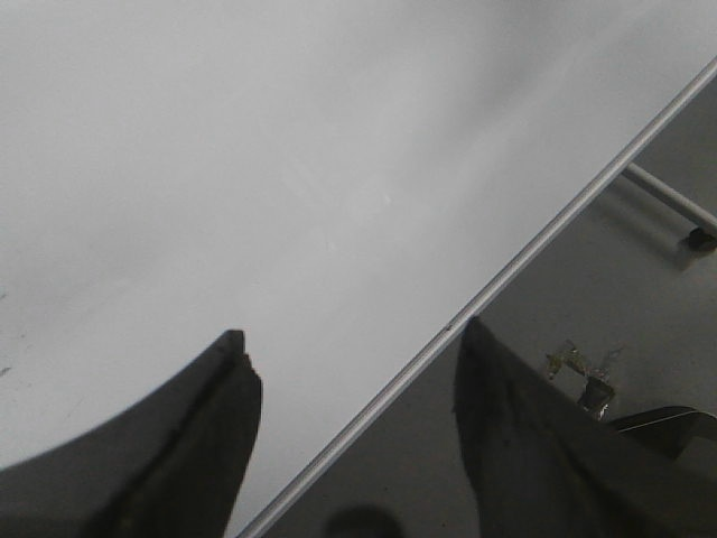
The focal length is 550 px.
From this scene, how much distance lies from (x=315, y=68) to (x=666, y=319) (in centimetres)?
108.6

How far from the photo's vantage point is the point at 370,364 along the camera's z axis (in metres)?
0.420

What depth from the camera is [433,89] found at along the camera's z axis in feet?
1.209

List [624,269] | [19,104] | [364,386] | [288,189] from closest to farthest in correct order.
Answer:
[19,104], [288,189], [364,386], [624,269]

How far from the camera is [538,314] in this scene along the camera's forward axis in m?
1.179

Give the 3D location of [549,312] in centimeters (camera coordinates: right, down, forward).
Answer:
(40.6, 14.5, 117.8)

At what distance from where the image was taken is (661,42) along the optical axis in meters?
0.473

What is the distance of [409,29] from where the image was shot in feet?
1.132

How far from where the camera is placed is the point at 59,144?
0.870 ft

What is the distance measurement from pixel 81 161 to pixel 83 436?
8.93 inches

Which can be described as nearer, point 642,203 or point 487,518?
point 487,518

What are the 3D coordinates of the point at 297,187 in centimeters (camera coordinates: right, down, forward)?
(-3.8, -3.5, 34.0)

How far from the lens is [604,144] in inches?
18.91

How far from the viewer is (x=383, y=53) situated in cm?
34.1

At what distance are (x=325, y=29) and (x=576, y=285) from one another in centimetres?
102.7

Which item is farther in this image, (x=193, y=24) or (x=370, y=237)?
(x=370, y=237)

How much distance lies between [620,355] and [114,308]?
1.073m

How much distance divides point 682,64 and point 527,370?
20.19 inches

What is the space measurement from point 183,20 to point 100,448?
0.818 ft

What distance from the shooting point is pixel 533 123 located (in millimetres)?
428

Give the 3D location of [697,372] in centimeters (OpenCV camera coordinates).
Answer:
(66.8, 25.4, 109.5)

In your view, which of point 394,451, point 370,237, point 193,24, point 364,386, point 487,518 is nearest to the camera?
point 487,518

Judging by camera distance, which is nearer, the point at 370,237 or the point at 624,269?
the point at 370,237
